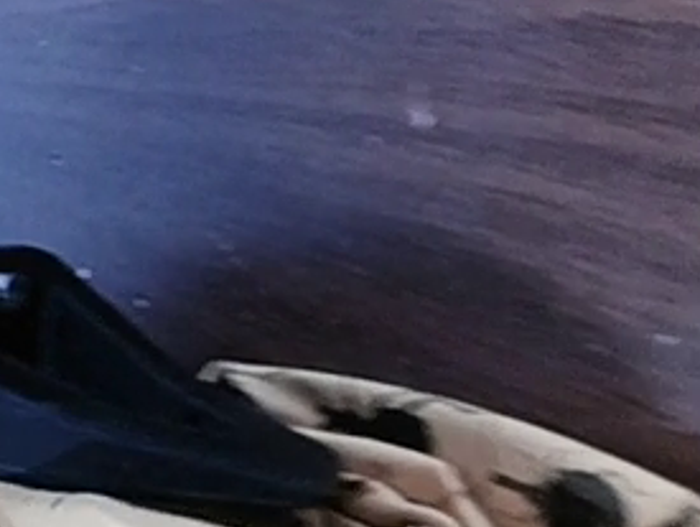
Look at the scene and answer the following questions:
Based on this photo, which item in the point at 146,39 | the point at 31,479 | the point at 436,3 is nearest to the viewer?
the point at 31,479

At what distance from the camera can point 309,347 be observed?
0.137m

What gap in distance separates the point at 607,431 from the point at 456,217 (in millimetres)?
35

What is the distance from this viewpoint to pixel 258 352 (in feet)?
0.476

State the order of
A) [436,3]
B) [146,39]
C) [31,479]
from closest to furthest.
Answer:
1. [31,479]
2. [436,3]
3. [146,39]

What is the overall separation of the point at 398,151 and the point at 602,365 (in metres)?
0.043

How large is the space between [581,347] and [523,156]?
0.083 feet

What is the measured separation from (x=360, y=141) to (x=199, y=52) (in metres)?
0.043

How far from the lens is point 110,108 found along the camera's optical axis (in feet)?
0.569

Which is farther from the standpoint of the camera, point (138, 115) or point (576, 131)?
point (138, 115)

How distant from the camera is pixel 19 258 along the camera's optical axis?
13.6 centimetres

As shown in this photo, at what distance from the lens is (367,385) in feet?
0.392

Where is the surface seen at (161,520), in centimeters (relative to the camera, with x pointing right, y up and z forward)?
(-2.1, -2.9, 9.2)

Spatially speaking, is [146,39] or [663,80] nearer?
[663,80]

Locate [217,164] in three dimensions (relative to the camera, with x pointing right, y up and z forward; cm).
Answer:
(-2.3, 1.8, 15.1)

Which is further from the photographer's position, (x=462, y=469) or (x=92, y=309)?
(x=92, y=309)

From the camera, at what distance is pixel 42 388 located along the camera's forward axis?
0.100 metres

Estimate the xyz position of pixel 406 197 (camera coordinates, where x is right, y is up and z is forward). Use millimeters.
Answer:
(8, 9, 123)

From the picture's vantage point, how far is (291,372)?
12.7 cm

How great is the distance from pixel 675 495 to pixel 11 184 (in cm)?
17.3

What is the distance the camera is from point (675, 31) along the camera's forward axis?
0.095 m

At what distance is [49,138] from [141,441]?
0.381ft

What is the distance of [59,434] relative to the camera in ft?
0.313
